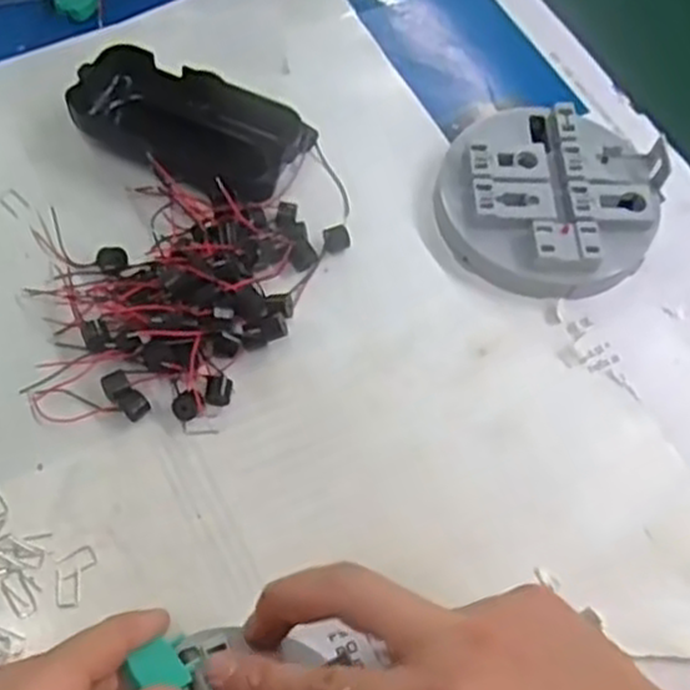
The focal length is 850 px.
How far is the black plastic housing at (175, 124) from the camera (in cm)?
42.1
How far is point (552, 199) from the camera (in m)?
0.398
